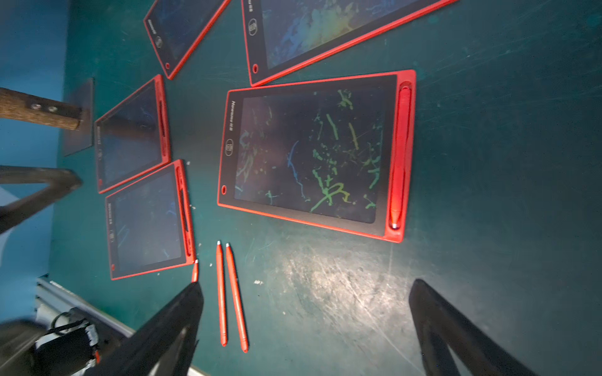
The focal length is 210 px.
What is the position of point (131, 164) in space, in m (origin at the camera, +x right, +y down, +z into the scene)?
(-0.309, -0.019, 0.383)

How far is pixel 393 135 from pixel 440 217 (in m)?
0.08

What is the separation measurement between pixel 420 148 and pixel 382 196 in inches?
2.01

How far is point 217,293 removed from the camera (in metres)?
0.28

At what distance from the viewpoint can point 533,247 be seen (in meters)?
0.15

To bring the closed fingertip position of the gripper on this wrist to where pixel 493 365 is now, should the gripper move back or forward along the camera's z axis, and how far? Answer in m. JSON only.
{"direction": "back", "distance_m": 0.039}

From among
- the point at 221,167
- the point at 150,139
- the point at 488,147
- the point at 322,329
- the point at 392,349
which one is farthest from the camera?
the point at 150,139

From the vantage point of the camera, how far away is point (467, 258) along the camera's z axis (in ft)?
0.55

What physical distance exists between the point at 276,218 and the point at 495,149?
20.8 centimetres

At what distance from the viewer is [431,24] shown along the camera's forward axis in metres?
0.19

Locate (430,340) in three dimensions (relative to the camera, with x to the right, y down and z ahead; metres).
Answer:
(0.052, 0.061, 0.084)

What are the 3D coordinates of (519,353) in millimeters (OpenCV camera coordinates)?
(155, 119, 151)

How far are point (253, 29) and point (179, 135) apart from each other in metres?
0.18

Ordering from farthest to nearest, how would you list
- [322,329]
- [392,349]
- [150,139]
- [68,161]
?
[68,161] → [150,139] → [322,329] → [392,349]

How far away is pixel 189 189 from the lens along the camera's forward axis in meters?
0.32

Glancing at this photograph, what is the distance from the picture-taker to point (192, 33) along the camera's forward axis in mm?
329

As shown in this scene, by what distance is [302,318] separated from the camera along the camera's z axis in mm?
224

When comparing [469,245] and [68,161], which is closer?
[469,245]

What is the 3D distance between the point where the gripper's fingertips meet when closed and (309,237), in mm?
131

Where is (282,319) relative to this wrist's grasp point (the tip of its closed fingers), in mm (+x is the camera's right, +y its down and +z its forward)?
(-21, 98, 139)

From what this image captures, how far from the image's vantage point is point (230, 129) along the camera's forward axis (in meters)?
0.28

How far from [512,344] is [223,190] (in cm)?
30.3

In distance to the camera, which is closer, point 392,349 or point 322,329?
point 392,349

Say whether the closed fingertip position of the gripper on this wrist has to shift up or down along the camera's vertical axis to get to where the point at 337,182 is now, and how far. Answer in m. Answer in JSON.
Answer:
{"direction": "up", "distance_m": 0.045}

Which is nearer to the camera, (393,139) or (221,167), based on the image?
(393,139)

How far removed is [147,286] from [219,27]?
1.290 ft

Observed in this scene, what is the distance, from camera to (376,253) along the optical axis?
19.6cm
